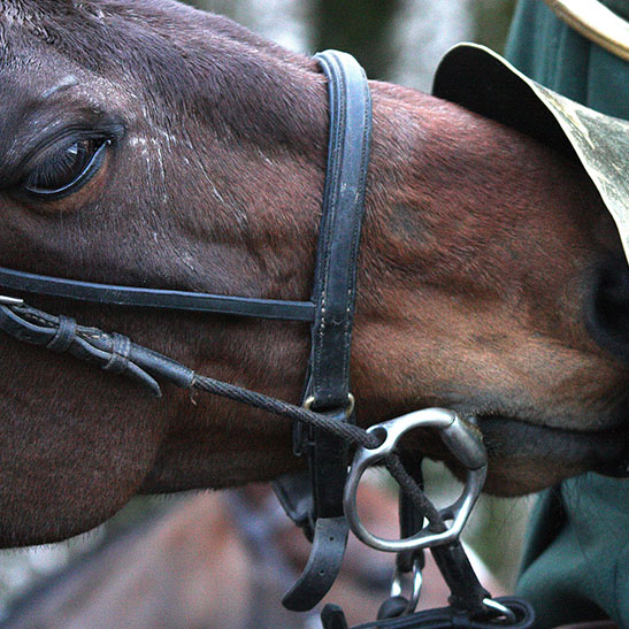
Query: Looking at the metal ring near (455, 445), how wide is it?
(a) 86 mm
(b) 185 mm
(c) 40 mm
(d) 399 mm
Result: (a) 86 mm
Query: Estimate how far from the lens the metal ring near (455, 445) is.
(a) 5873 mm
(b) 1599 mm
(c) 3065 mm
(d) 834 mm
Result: (d) 834 mm
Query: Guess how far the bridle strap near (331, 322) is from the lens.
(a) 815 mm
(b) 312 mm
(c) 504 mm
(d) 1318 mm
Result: (a) 815 mm
